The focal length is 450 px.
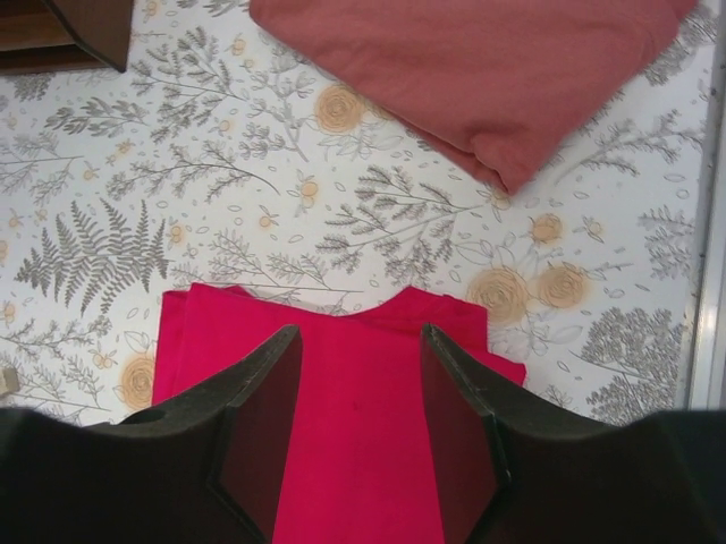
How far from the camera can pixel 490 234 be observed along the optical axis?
301 mm

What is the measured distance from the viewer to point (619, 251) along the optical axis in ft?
0.92

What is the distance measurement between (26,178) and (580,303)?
1.551ft

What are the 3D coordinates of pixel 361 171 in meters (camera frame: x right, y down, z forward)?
(-0.002, -0.077, 0.327)

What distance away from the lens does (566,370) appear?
28.2 cm

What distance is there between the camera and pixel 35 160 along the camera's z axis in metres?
0.40

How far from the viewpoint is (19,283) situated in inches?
15.39

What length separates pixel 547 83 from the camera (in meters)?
0.27

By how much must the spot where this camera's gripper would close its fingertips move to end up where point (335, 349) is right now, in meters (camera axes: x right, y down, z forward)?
(-0.018, 0.030, 0.151)

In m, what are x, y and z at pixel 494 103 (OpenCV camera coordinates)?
(0.082, -0.108, 0.277)

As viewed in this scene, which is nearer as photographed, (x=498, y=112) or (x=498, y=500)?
(x=498, y=500)

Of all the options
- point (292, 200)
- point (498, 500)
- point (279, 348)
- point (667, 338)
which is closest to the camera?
point (498, 500)

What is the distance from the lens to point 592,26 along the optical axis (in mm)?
274

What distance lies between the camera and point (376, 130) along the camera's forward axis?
0.33 m

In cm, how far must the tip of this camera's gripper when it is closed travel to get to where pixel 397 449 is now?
16.5

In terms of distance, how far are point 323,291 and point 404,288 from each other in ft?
0.20

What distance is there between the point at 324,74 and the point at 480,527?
337 mm

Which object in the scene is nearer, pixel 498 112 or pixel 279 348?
pixel 279 348

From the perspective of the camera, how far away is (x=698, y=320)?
26.8cm

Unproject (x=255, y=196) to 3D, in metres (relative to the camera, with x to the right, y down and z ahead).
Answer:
(-0.083, -0.062, 0.345)

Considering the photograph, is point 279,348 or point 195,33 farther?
point 195,33

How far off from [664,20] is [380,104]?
180 mm

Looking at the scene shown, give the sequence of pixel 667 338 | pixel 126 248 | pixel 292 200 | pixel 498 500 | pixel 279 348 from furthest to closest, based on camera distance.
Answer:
1. pixel 126 248
2. pixel 292 200
3. pixel 667 338
4. pixel 279 348
5. pixel 498 500

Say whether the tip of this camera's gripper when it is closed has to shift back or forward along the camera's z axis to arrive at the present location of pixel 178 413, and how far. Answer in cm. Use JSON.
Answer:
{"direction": "back", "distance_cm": 7.4}

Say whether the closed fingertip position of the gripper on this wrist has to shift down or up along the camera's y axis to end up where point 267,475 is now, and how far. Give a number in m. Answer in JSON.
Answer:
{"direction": "down", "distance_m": 0.025}

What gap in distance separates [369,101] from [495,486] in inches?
12.31

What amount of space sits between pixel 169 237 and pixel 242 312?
0.10 metres
